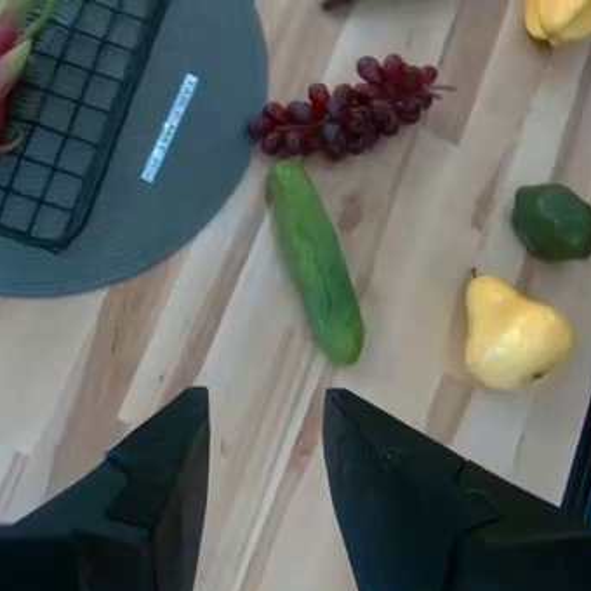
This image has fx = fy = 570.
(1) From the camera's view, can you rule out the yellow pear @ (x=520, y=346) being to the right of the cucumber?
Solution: no
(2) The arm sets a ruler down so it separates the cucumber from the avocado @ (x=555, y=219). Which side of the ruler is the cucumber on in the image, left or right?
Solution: left
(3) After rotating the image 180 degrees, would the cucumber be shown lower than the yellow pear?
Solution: yes
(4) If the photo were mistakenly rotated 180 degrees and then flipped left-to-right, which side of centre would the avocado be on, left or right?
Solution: right
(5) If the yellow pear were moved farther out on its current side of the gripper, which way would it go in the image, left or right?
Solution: right
